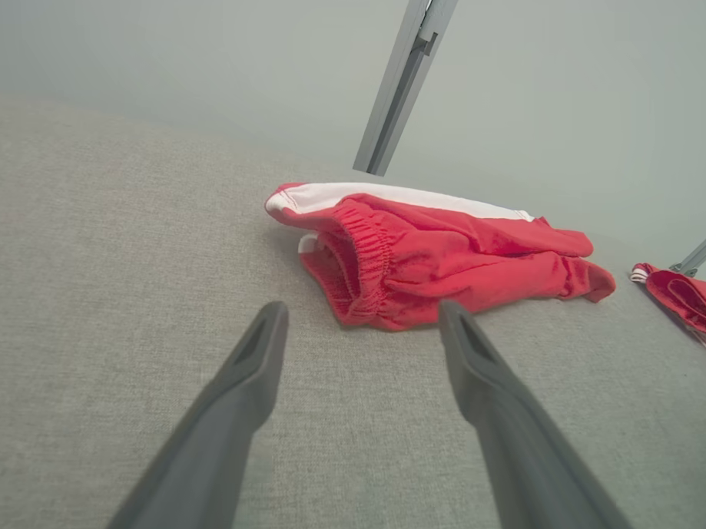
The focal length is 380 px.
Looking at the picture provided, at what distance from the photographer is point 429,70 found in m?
0.658

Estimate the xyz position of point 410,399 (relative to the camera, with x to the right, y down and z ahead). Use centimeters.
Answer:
(3.0, 7.0, 19.1)

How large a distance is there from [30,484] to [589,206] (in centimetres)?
102.5

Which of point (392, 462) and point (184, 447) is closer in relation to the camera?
point (184, 447)

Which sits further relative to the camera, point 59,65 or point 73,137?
point 59,65

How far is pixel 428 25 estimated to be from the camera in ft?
2.031

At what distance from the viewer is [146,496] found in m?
0.056

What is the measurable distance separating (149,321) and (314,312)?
83mm

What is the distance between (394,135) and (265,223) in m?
0.515

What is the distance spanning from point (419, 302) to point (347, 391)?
6.6 centimetres

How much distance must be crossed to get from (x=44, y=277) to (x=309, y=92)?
0.561m

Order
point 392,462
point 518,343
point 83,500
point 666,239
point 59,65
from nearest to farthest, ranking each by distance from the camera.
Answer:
point 83,500, point 392,462, point 518,343, point 59,65, point 666,239

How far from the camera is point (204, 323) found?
19.0cm

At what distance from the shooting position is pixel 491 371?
3.03 inches

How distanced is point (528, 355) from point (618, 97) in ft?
2.378

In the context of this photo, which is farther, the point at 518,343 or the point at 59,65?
the point at 59,65

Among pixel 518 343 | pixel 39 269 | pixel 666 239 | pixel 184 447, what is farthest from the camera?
pixel 666 239

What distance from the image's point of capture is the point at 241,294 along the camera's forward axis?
212 mm

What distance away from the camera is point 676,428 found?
241 mm

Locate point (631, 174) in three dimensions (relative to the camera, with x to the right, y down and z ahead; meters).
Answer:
(0.630, -0.205, 0.824)

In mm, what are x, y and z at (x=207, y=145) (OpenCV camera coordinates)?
(-133, -108, 354)

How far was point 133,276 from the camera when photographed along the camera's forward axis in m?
0.200

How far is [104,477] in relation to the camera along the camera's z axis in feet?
0.428
